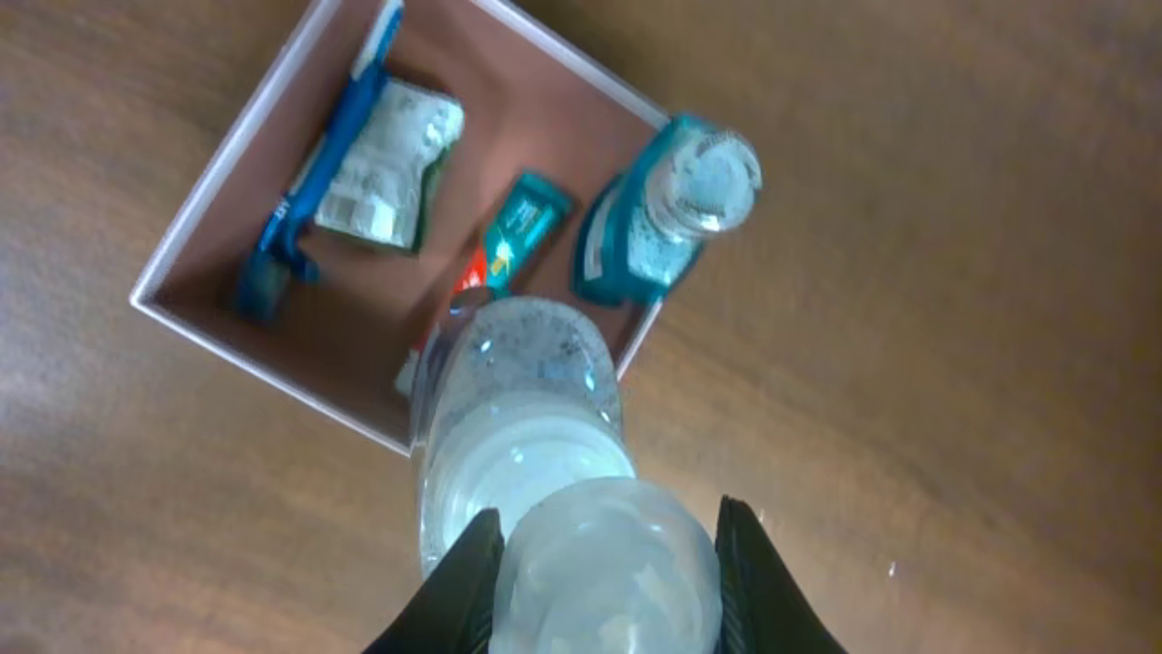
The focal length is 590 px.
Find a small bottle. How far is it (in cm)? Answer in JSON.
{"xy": [679, 198], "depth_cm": 18.9}
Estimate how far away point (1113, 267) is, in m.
0.434
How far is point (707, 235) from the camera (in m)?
0.203
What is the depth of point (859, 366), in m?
0.397
